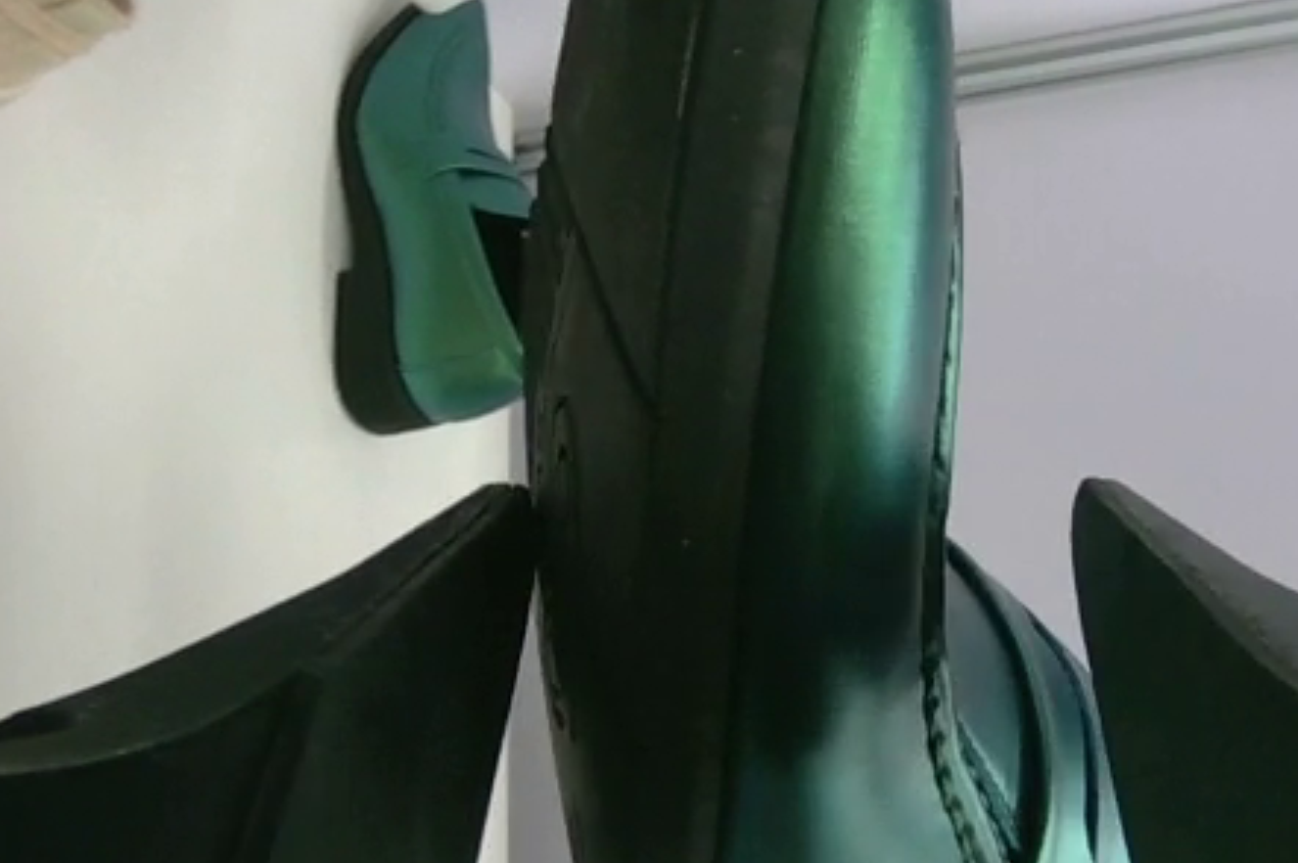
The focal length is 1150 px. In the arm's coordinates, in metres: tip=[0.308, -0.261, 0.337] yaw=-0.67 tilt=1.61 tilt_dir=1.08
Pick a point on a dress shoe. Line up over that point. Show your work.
Dress shoe: pixel (776, 383)
Where the gripper would land: left of the picture
Gap right in the picture ≈ -0.045 m (measured in the arm's xy plane; from this camera angle, the point appears right of the landing spot)
Gap up in the picture ≈ -0.030 m
Picture right, in the arm's axes = (cos(yaw), sin(yaw)) = (cos(-0.67), sin(-0.67)) = (0.784, -0.621)
Picture up, in the arm's axes = (-sin(yaw), cos(yaw)) = (0.621, 0.784)
Move = gap right × picture right + gap up × picture up = -0.045 × (0.784, -0.621) + (-0.030) × (0.621, 0.784) = (-0.054, 0.004) m
New position = tip + move = (0.308, -0.261) + (-0.054, 0.004) = (0.254, -0.257) m
Distance to move = √((-0.054)² + 0.004²) = 0.054 m
Lined up to begin with (within 0.02 m)? 0.054 ≥ 0.02, so no
